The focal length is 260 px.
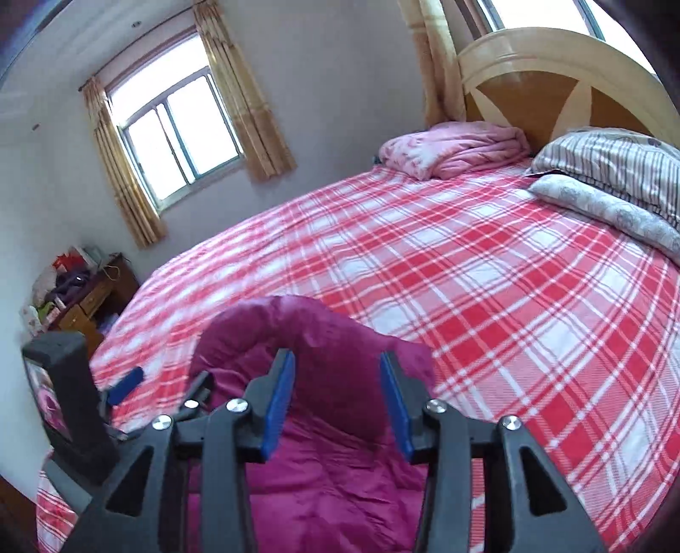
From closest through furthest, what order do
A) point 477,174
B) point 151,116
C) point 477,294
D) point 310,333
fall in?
1. point 310,333
2. point 477,294
3. point 477,174
4. point 151,116

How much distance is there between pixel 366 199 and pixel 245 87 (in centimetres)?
147.9

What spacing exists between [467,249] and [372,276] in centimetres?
16.9

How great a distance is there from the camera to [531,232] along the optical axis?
1.173ft

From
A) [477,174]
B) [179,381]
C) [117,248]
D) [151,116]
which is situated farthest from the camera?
[117,248]

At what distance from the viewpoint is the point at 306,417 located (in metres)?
0.204

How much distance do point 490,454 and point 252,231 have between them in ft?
3.407

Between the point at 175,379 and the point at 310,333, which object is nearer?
the point at 310,333

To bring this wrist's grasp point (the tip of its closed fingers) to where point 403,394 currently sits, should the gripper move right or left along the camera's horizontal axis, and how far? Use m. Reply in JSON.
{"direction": "right", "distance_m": 0.025}

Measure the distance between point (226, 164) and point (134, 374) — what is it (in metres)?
1.954

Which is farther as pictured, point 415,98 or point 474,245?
point 415,98

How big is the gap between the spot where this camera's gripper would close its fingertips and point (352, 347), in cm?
6.9

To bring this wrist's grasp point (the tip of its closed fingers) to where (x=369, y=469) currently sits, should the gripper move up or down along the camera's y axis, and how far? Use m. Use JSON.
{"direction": "down", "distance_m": 0.112}

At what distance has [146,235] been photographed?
172.0cm

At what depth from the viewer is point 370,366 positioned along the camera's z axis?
0.192 metres

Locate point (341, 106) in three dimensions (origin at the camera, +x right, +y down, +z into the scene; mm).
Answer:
(66, -1370, 1592)

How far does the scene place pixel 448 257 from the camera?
39.1 cm

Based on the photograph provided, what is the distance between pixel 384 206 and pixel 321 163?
1.360 metres

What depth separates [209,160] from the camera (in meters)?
1.732

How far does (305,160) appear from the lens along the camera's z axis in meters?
1.778

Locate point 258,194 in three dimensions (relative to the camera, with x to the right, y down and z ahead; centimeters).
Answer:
(-57.0, -74.0, 185.9)

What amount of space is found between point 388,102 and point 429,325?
6.592 ft

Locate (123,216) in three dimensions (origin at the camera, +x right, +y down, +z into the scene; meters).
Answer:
(-1.741, -0.615, 1.586)

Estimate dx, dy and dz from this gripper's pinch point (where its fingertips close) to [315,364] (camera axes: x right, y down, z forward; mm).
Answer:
(-14, 22, 72)

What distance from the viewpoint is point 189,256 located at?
1095 mm

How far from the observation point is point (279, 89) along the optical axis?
57.27 inches

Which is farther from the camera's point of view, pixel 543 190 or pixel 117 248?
pixel 117 248
